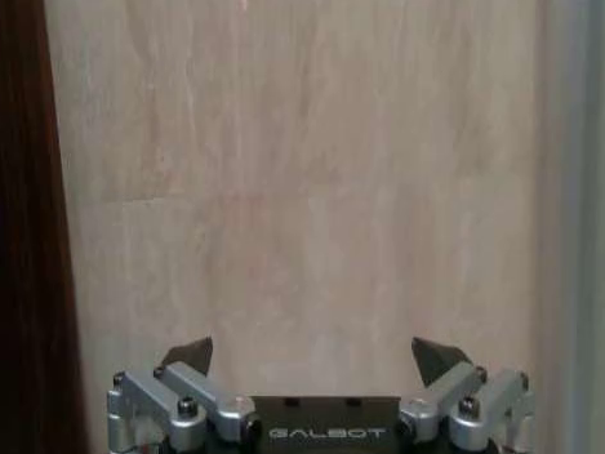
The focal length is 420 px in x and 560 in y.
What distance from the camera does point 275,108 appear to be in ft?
1.333

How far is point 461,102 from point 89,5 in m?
0.372

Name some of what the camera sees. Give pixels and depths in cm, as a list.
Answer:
- beige tiled wall [301,152]: 41.3 cm

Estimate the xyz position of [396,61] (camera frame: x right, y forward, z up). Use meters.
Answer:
(0.094, 0.411, 0.125)

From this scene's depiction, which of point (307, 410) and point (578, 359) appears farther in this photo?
point (578, 359)

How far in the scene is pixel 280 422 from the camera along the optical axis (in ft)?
0.434

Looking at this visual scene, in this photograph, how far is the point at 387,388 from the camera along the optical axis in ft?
1.471

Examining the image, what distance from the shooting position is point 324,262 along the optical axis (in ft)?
1.404

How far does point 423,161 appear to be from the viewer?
16.74 inches

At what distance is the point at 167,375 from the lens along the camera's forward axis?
14.9cm

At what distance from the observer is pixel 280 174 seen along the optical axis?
0.414 m

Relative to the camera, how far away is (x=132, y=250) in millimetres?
410

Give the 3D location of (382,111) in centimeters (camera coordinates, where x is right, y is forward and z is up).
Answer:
(8.0, 41.6, 8.8)

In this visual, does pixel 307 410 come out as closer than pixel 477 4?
Yes

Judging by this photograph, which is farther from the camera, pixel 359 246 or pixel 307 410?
pixel 359 246

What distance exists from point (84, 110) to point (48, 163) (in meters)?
0.050

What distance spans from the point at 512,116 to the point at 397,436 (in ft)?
1.246

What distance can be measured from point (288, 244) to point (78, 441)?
26.4cm
